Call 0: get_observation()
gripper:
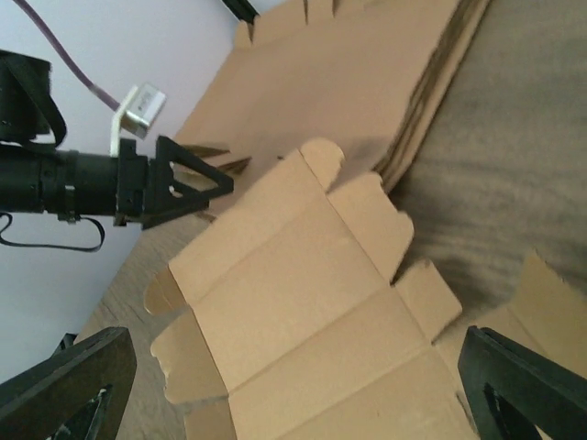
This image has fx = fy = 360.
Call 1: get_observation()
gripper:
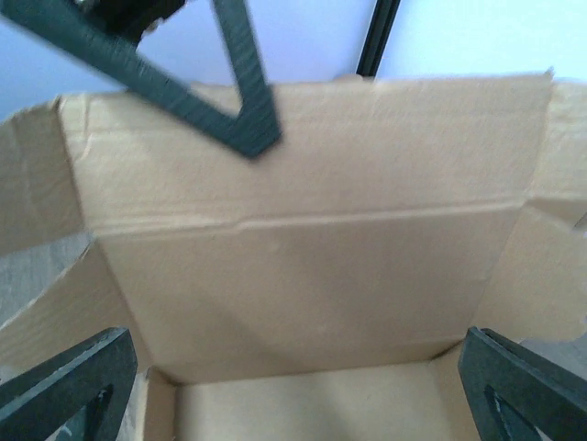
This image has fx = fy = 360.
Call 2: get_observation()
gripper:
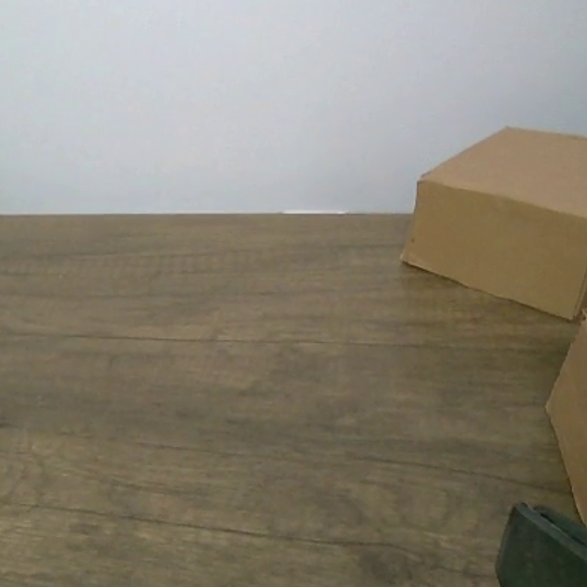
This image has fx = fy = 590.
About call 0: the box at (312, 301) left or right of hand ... Right.
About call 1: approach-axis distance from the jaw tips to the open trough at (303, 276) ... 0.058 meters.
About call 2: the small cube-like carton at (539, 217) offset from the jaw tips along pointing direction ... 0.228 meters.
